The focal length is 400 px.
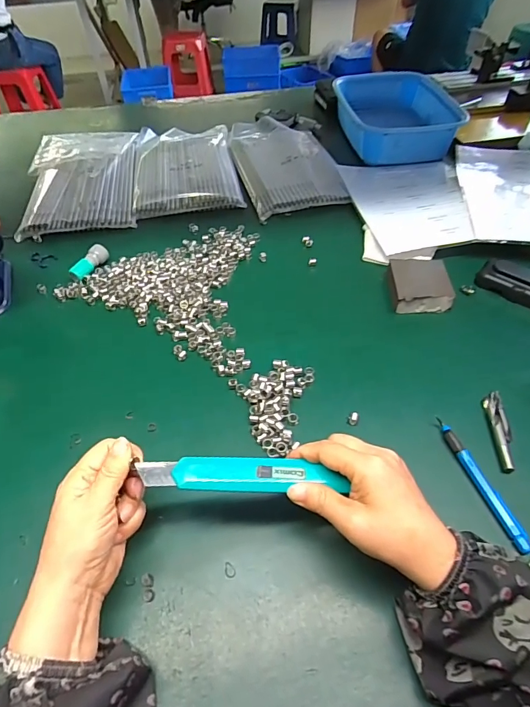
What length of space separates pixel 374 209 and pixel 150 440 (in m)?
0.50

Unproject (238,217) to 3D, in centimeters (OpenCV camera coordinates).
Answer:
(-4.4, -22.5, 66.7)

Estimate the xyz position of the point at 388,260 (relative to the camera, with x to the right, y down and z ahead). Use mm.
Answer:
(170, -128, 553)

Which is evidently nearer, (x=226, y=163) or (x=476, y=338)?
(x=476, y=338)

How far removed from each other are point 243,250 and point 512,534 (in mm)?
466

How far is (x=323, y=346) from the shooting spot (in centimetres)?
48.3

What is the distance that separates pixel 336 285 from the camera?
55.9cm

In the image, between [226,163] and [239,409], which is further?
[226,163]

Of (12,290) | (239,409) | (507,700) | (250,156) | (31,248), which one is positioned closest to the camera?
(507,700)

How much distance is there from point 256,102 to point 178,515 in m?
1.05

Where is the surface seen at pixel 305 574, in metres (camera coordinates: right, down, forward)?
(0.032, 0.174, 0.317)

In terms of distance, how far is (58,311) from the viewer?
1.750 feet

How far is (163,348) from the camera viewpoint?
47.9 centimetres

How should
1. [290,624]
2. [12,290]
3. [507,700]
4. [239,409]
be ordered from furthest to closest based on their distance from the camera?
[12,290]
[239,409]
[290,624]
[507,700]

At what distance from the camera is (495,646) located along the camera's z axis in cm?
23.4

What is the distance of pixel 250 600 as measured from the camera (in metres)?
0.31

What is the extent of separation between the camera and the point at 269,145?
2.621 feet

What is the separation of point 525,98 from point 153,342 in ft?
3.21

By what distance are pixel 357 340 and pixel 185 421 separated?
224 mm

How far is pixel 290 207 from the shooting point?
0.67m

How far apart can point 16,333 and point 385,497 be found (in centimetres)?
48.3

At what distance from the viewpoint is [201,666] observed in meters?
0.28

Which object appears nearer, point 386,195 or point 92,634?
point 92,634
